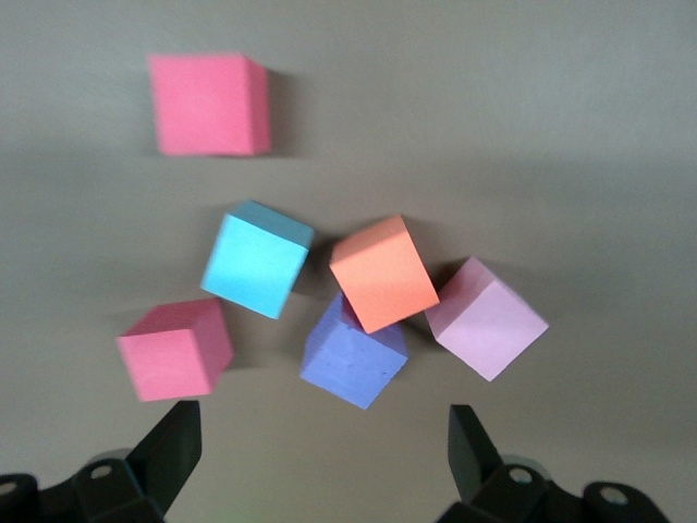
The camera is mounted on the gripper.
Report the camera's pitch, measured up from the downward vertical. 18°
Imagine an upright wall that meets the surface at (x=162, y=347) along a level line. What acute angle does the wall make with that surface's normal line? 4°
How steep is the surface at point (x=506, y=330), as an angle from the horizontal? 3°
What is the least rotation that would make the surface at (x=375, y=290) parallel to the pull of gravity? 89°
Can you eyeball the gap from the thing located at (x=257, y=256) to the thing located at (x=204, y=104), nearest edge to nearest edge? 3.7 centimeters
